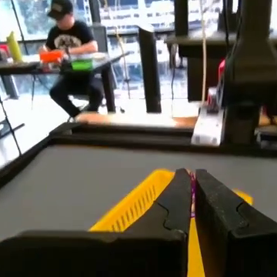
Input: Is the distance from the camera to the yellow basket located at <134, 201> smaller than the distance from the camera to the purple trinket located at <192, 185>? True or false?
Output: False
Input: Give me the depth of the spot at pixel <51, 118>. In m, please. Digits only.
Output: 2.98
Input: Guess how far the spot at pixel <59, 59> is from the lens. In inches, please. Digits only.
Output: 75
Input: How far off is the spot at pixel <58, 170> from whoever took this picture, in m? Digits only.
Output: 0.42
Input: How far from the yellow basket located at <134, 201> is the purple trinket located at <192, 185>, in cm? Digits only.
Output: 18
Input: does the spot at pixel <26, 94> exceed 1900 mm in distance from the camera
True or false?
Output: True
